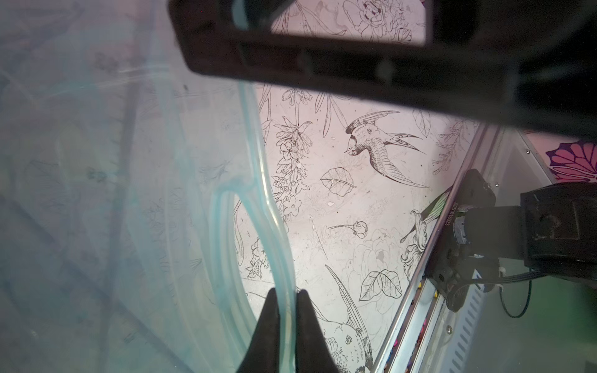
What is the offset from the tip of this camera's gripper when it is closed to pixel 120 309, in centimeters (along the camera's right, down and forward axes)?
(-12.4, 3.7, 5.8)

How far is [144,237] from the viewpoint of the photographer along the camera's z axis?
16.4cm

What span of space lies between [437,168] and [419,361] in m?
0.24

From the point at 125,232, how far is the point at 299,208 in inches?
5.89

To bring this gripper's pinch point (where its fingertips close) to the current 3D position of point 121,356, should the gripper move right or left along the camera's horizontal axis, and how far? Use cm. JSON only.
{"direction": "left", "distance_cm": 12.1}

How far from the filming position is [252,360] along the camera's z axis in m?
0.06

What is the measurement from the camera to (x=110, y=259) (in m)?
0.15

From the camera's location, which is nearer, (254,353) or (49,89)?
(254,353)

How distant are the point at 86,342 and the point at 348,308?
0.22 metres

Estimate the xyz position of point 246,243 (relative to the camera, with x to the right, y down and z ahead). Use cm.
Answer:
(-4.0, 5.3, 19.6)

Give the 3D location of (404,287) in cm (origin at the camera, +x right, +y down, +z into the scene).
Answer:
(14.5, 12.2, 26.0)

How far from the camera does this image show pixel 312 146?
240 mm

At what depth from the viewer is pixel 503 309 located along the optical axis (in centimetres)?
32.8

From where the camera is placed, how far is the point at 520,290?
35.3cm

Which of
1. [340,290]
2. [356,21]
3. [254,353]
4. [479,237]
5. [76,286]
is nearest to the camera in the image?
[254,353]

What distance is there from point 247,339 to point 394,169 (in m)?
0.26

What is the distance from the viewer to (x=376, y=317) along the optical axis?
23.8 centimetres

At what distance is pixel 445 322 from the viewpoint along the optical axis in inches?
10.87

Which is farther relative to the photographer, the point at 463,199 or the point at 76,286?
the point at 463,199

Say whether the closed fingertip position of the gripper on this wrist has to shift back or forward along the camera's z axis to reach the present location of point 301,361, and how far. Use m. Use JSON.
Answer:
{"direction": "back", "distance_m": 0.037}

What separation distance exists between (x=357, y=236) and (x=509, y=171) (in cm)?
37.8

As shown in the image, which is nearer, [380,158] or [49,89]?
[49,89]

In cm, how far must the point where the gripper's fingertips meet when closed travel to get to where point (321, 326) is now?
14.8

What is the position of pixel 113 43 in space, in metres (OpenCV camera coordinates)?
(-0.150, -0.112, 0.178)

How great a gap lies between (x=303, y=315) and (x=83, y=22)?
26.3 centimetres

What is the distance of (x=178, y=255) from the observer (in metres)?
0.17

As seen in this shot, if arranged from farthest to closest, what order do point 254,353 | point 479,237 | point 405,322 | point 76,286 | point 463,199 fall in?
point 463,199 → point 479,237 → point 405,322 → point 76,286 → point 254,353
